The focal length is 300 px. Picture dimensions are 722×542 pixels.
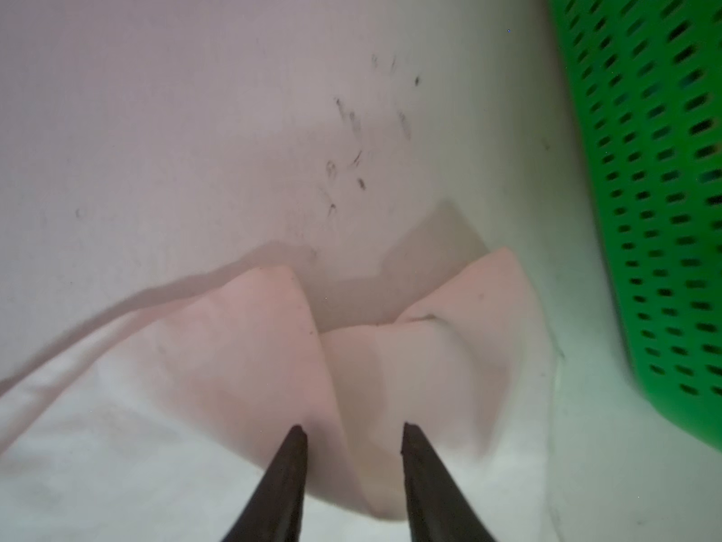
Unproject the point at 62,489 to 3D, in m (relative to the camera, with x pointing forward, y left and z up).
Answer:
(0.101, 0.102, -0.070)

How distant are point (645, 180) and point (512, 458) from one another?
0.109 meters

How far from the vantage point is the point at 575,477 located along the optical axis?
14.5 centimetres

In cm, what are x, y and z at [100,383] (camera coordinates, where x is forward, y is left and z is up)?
(10.3, 9.0, -3.6)

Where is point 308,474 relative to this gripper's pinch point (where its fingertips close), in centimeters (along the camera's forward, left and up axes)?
(0.3, 1.4, -1.1)

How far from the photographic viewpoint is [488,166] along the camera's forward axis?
14.5cm

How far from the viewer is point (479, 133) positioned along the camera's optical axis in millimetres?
146

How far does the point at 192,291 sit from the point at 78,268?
4.3 cm

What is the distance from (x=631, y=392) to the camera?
0.151 metres

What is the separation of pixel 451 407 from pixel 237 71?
0.509 ft

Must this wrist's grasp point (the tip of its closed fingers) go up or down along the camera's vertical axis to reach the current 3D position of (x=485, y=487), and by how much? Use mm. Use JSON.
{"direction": "down", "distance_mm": 29}

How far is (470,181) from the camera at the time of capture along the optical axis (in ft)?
0.471

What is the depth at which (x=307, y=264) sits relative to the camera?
0.129 m

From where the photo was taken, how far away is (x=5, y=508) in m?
0.097

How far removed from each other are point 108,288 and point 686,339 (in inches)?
8.63

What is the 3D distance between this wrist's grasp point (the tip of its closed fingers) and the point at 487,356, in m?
0.055

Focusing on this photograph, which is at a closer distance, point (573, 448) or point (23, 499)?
point (23, 499)

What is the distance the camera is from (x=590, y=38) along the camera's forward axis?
0.125 m

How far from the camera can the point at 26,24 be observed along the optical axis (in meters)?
0.117

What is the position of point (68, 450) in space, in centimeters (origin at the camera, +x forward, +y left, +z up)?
(10.1, 10.0, -5.7)

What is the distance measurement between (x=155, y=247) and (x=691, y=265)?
0.197 m

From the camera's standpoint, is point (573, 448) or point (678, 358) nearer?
point (678, 358)

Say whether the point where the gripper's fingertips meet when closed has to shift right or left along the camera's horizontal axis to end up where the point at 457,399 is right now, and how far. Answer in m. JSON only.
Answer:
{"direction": "right", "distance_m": 0.039}

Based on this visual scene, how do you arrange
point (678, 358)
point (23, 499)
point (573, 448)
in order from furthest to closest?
point (573, 448) → point (678, 358) → point (23, 499)

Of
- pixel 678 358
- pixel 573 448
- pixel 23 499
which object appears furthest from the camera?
pixel 573 448

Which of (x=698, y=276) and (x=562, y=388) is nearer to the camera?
(x=698, y=276)

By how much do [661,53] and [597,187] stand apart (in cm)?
5.1
